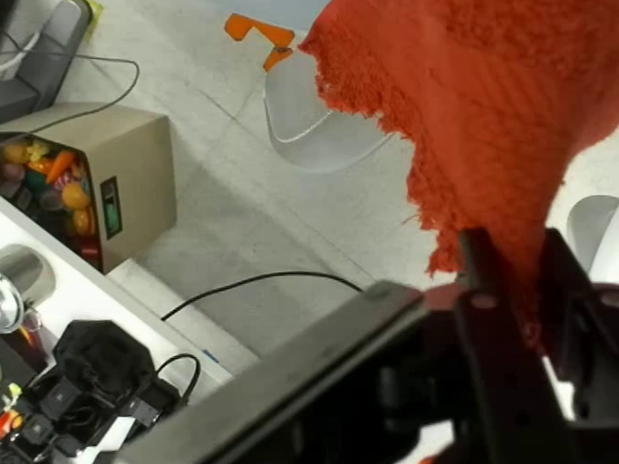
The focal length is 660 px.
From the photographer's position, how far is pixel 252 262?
1630 millimetres

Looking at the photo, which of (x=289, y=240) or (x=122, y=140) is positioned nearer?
(x=122, y=140)

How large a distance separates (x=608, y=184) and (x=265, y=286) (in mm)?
834

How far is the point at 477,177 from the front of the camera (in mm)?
153

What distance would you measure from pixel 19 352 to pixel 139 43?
78.6 centimetres

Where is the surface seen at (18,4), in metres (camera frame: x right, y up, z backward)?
(-0.639, 0.509, -1.561)

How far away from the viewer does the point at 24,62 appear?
1557mm

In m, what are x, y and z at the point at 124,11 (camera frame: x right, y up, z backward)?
(-0.391, 0.475, -1.476)

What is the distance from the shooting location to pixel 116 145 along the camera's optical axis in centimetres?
138.6

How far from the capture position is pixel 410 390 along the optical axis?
0.12 m

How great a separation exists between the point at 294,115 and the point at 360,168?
925mm

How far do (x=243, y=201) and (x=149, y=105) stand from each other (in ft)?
0.97

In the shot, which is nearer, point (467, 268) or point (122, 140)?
point (467, 268)

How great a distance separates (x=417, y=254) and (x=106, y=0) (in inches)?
34.10

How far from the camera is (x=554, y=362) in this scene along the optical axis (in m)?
0.14

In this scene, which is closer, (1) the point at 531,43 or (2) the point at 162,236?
(1) the point at 531,43

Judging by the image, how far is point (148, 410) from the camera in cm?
87.1

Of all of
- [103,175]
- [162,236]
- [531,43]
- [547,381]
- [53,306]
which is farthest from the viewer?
[162,236]

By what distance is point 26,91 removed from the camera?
1.55 meters

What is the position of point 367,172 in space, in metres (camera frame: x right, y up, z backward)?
(0.126, 0.128, -1.428)

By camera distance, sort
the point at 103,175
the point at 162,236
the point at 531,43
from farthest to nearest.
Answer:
the point at 162,236 > the point at 103,175 > the point at 531,43

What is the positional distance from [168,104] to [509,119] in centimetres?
145.4

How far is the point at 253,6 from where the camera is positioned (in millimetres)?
863
